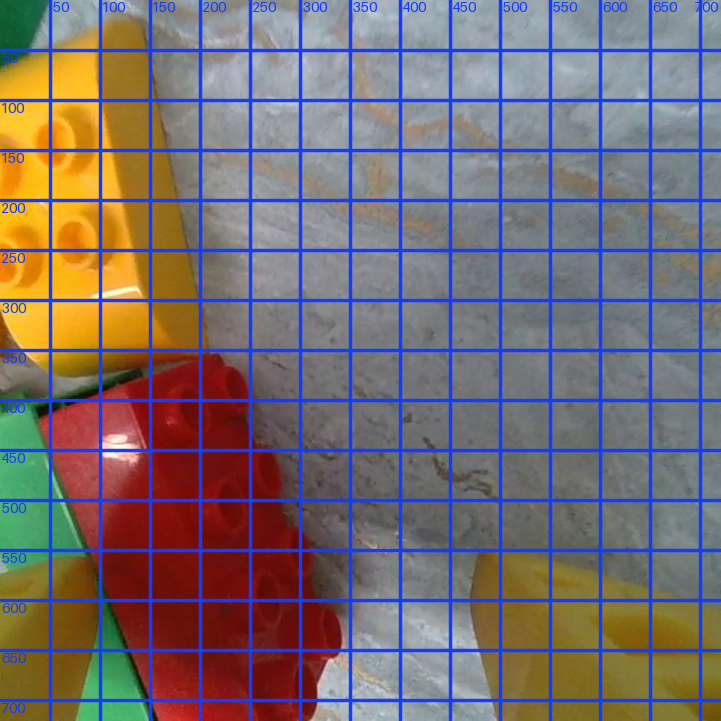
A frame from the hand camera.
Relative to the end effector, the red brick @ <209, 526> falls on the left.
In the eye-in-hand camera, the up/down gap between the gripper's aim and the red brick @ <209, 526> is 1.1cm up.
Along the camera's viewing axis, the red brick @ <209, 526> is 9.0cm out.
